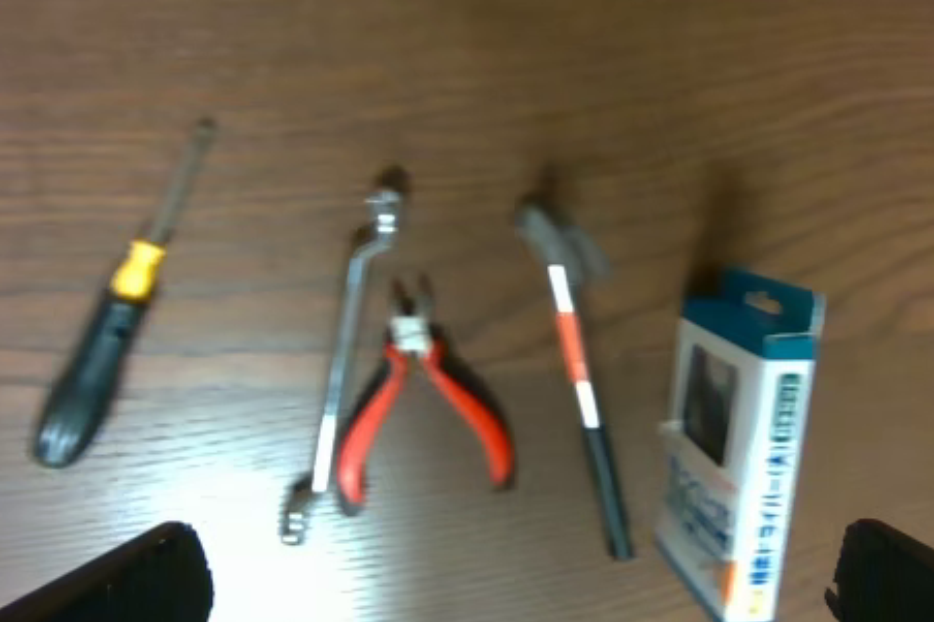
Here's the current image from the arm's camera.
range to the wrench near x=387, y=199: 27.3 centimetres.
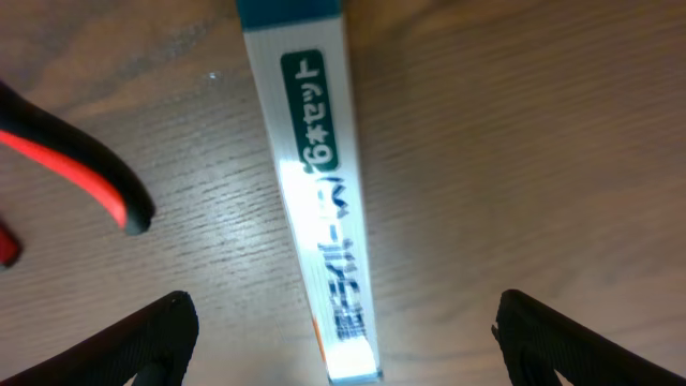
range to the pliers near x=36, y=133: 14.3 centimetres.
